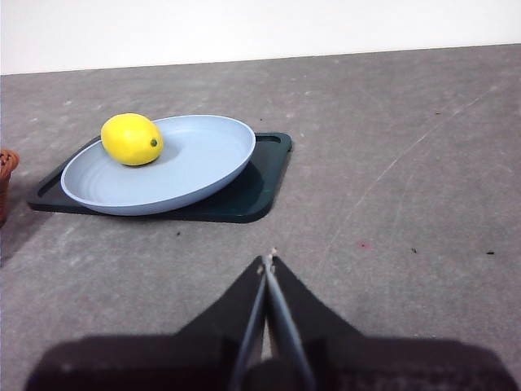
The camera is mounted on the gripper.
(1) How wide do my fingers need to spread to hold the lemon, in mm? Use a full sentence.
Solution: The lemon measures 63 millimetres across.
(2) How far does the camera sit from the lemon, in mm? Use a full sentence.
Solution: From the lens, the lemon is about 384 millimetres away.
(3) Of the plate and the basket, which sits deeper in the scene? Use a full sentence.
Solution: Comparing the plate with the basket, the object at greater depth is the plate.
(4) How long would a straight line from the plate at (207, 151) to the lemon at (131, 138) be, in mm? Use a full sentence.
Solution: The real-world distance between the plate at (207, 151) and the lemon at (131, 138) is approximately 82 millimetres.
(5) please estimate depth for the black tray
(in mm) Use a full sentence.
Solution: Seen from the camera, the black tray lies at a depth of 346 millimetres.
